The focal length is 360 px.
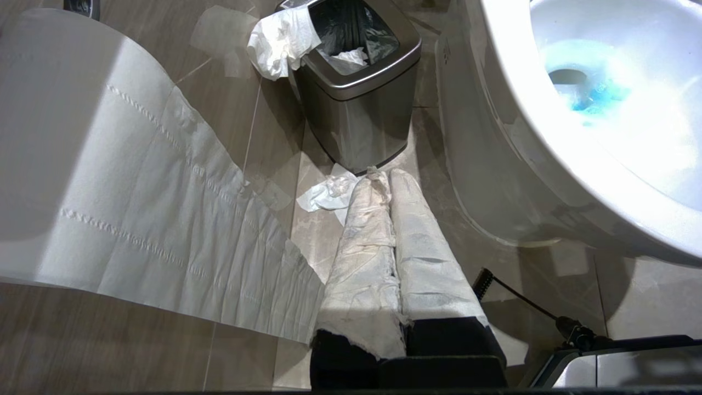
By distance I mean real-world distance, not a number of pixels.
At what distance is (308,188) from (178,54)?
46.9cm

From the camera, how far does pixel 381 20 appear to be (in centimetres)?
57.5

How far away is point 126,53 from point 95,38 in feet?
0.037

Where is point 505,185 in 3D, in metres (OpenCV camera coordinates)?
(0.268, -0.035, 0.624)

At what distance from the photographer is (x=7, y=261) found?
0.371ft

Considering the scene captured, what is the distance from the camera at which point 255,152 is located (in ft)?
1.839

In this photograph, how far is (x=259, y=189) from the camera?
1.887 ft

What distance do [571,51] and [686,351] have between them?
0.439 meters

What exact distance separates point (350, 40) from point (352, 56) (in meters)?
0.031

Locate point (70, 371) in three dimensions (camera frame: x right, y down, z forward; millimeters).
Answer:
(-190, 111, 238)

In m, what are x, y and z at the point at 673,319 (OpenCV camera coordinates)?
(0.615, 0.218, 0.683)

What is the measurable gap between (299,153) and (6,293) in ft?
2.169

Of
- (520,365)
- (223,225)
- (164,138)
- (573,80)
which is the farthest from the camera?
(520,365)

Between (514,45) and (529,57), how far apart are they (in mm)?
21

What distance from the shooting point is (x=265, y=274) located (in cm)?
33.1

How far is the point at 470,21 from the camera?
43.4 centimetres

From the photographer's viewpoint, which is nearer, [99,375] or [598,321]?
[99,375]

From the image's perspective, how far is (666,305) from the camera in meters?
0.693

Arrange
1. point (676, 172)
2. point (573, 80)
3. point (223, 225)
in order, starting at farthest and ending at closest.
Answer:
1. point (573, 80)
2. point (676, 172)
3. point (223, 225)

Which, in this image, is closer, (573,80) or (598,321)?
(573,80)

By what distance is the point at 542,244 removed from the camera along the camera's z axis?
2.424 feet

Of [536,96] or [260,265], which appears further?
[536,96]

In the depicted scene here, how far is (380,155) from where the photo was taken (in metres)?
0.769
